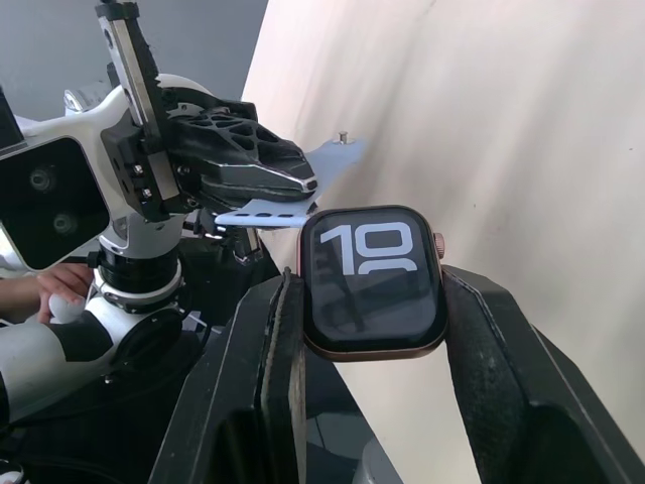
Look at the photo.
camera-to-pixel column 121, row 368 distance: 31.2 cm
distance pixel column 96, row 167 to pixel column 601, row 280: 18.7 cm
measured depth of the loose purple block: Not in view
pale grey-blue strap position in the image: column 270, row 215
